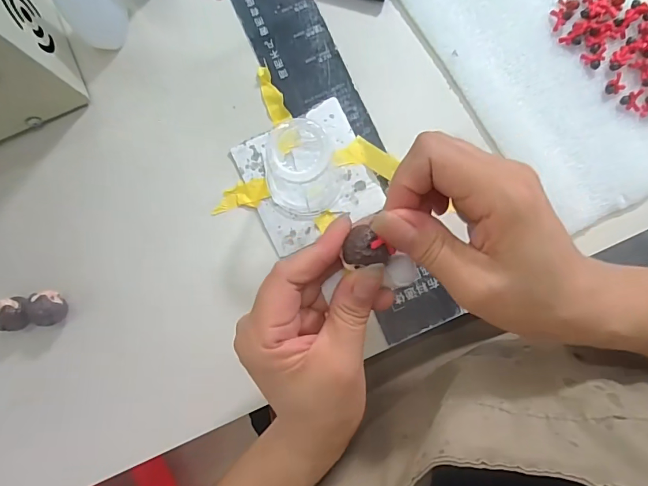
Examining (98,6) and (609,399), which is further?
(98,6)

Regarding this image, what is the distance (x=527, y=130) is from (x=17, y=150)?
0.39 m

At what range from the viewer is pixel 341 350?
0.673 feet

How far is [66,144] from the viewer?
1.078 ft

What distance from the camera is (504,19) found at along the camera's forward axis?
31.3 cm

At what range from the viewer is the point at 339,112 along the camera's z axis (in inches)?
12.51

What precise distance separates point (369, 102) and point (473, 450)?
0.24 metres

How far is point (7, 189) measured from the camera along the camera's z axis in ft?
1.07

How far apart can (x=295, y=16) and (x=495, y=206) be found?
0.791 feet

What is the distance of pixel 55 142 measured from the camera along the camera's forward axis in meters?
0.33

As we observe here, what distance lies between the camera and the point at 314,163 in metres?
0.26

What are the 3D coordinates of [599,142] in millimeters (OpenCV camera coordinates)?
(202, -73, 305)

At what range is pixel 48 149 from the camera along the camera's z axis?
0.33m

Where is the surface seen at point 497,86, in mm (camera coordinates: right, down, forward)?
(129, -116, 311)

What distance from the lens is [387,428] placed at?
260mm

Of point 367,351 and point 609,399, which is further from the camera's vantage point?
point 367,351

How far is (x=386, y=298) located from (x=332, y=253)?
40 mm

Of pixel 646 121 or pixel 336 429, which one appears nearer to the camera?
pixel 336 429

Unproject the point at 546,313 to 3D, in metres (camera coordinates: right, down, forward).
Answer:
(0.097, 0.031, 0.182)

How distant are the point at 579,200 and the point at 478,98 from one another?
0.342 ft

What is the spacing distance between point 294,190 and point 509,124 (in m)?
0.17
